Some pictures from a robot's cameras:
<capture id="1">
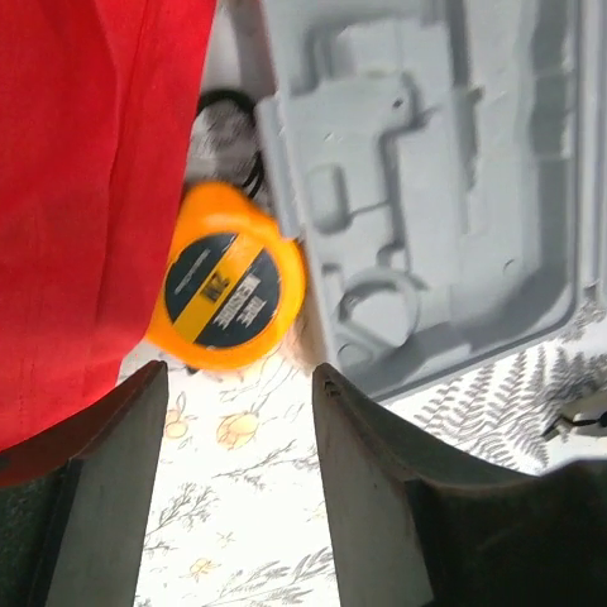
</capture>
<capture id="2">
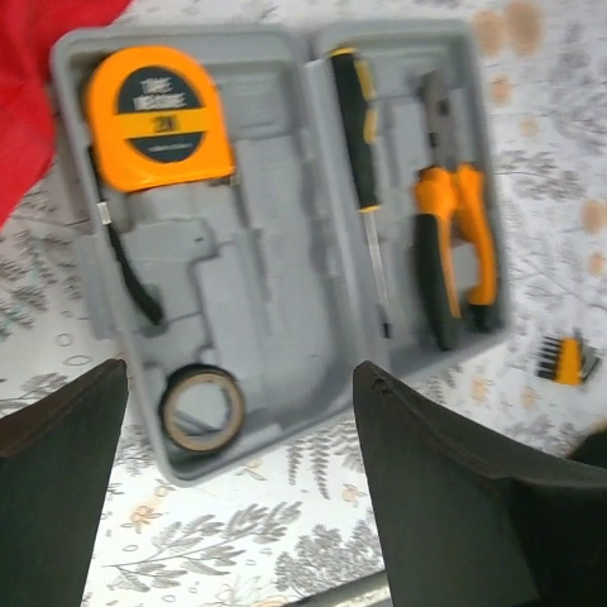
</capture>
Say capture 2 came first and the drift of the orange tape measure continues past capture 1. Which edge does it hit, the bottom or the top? the bottom
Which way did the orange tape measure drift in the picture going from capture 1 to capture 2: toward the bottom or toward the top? toward the top
